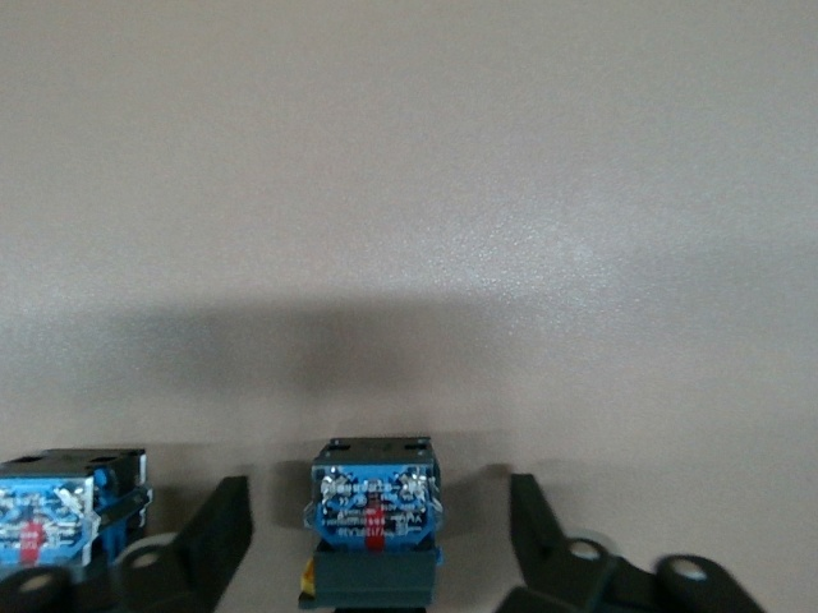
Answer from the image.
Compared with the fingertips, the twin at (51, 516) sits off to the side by 90 mm to the left.
